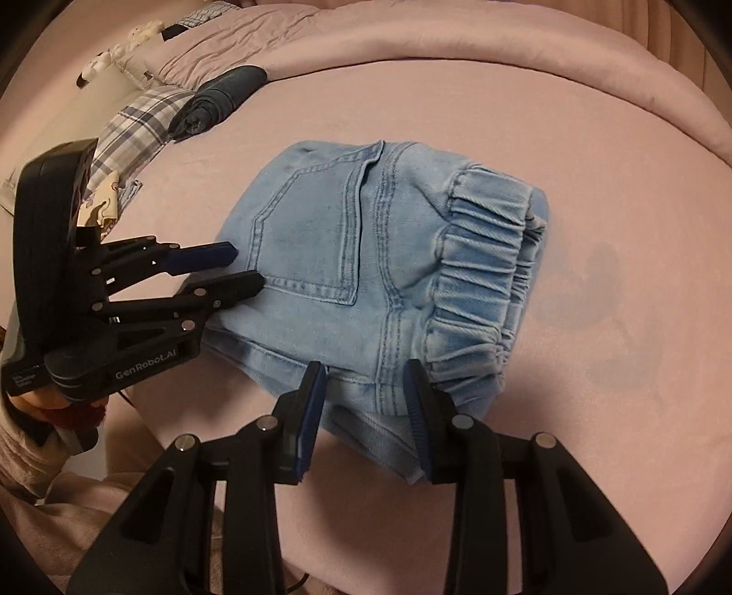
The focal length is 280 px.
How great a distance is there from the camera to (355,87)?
14.05 inches

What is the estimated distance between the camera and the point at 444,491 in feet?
0.375

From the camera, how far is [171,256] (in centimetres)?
15.2

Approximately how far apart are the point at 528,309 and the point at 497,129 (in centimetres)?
20.3

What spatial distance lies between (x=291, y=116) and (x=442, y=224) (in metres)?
0.360

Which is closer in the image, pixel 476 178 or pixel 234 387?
pixel 476 178

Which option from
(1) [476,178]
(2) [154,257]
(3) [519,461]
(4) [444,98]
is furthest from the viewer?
(4) [444,98]

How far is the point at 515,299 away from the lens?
0.452 ft

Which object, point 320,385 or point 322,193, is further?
point 322,193

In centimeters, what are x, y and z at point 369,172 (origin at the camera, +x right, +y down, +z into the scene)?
(0.1, -7.5, 15.6)

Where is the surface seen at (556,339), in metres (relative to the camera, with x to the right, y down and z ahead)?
(0.107, 0.023, 0.133)

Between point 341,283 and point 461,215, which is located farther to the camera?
point 341,283

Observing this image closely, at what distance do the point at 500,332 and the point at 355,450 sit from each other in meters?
0.095

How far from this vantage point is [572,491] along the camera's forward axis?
1.80 inches

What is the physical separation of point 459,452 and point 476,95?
387mm

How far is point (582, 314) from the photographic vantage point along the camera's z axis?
0.135m

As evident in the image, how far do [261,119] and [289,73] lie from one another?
0.260m

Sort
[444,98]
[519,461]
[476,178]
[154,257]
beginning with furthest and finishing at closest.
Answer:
[444,98]
[154,257]
[476,178]
[519,461]

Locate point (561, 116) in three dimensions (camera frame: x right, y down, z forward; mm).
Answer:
(234, -222, 226)

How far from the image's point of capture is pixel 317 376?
0.108 m

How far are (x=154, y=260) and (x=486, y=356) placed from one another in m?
0.201

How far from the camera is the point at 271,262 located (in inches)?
6.84

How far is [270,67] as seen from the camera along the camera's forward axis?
0.487 metres
